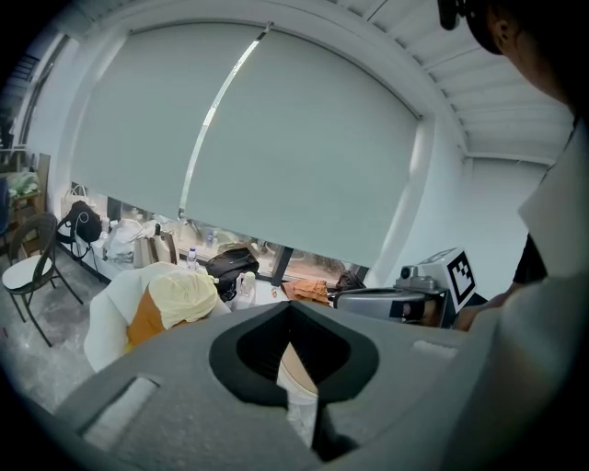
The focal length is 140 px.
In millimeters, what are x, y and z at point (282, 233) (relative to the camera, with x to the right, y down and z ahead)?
(-63, -4, 1019)

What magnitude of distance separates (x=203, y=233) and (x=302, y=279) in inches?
43.94

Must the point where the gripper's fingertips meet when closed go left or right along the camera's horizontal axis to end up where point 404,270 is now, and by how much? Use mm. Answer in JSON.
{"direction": "right", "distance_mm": 170}

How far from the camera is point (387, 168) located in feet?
3.456

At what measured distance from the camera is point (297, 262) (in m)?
1.474

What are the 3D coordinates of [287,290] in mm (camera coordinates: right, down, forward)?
(-34, 490, 1152)

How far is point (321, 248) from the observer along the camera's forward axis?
3.681 ft

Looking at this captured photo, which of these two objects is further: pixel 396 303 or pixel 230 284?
pixel 230 284

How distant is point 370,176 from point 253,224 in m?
1.032

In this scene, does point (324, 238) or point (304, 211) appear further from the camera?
point (324, 238)

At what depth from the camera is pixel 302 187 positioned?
0.957 m

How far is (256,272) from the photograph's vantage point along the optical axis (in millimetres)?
1104

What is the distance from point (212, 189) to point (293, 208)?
1.883ft

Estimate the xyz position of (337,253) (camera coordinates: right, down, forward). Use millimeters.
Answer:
(397, 172, 1167)

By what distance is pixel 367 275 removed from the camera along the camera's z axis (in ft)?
4.692

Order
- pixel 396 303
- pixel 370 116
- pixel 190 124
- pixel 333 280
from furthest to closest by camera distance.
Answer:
1. pixel 333 280
2. pixel 370 116
3. pixel 190 124
4. pixel 396 303

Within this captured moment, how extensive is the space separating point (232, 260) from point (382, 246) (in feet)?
4.629

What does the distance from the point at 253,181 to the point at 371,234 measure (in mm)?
1105

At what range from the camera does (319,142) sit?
89.1 cm

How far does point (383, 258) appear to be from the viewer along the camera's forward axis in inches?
51.22

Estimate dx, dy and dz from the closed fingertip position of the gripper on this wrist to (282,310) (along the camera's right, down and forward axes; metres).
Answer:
(-0.015, 0.005, -0.013)

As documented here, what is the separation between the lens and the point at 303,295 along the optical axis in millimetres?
1090

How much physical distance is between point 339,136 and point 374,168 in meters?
0.410

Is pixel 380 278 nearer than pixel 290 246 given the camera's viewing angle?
No

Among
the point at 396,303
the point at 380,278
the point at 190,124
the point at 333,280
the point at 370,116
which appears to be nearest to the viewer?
the point at 396,303

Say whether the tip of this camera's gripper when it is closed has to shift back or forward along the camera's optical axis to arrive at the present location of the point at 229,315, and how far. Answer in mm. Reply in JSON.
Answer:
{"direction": "back", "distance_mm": 33}

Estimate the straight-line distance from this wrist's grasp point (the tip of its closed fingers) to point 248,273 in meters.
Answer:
0.903
